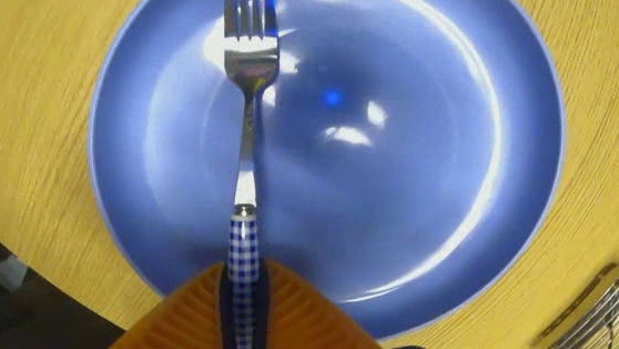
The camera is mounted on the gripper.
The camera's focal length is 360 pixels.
(1) How distant is pixel column 327, row 312 from the blue plate located at column 417, row 176?
Solution: 7.8 centimetres
(2) Compute the depth of the fork located at column 249, row 75 in camera coordinates.
Solution: 13.3 centimetres
(3) What's the range from the camera to the blue plate located at column 417, row 176?
Solution: 15.4 centimetres
